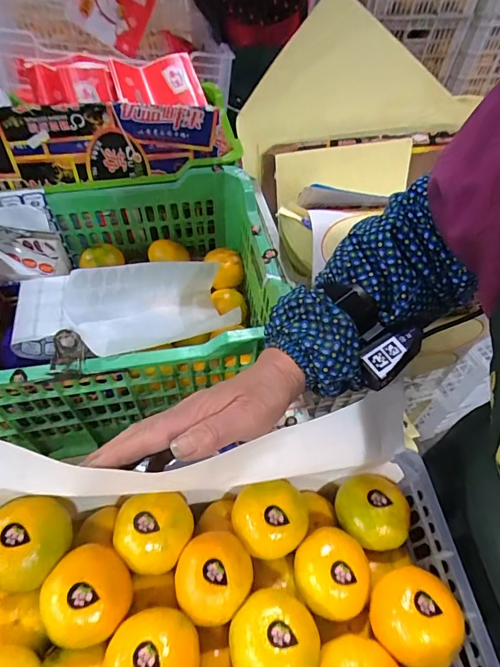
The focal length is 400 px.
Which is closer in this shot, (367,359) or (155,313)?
(367,359)

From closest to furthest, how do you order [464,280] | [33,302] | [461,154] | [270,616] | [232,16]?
[461,154] < [270,616] < [464,280] < [33,302] < [232,16]

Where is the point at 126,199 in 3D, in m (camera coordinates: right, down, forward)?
(-0.190, -0.205, 0.612)

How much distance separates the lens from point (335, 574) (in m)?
0.334

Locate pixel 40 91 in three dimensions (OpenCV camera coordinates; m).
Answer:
(-0.424, -0.491, 0.812)

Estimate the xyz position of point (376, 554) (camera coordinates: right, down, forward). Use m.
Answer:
(0.119, 0.207, 0.375)

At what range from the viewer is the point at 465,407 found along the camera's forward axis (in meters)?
1.167

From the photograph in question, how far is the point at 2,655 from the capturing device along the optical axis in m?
0.289

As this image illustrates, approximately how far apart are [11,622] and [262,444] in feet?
0.801

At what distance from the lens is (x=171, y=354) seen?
426 millimetres

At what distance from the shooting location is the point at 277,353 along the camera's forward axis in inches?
13.34

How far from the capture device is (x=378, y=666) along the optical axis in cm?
30.3

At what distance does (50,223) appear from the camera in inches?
24.16

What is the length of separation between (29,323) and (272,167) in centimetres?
47.3

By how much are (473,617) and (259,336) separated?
0.974 ft

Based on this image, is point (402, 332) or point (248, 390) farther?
point (402, 332)

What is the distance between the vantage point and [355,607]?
0.334 m

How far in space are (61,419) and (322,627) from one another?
0.380 meters

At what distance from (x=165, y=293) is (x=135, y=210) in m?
0.157

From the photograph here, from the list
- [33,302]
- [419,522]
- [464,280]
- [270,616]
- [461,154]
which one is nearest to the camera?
[461,154]

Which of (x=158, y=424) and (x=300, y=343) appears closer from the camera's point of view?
(x=158, y=424)

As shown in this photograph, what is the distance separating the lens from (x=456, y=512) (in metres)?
0.449

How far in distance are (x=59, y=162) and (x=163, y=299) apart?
0.261 metres
